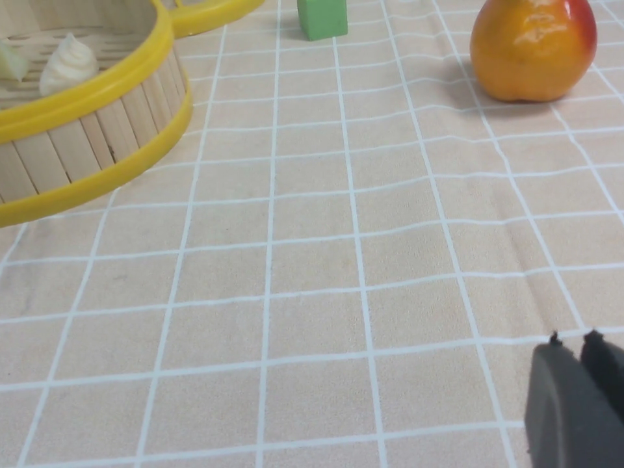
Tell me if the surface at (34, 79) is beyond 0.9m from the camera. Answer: no
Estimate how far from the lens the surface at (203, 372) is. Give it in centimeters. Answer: 26.7cm
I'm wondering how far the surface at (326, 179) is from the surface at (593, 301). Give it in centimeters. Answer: 16.6cm
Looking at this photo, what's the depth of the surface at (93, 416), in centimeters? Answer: 25.6cm
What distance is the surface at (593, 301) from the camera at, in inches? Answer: 10.7in
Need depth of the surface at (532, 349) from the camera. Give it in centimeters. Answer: 25.6cm
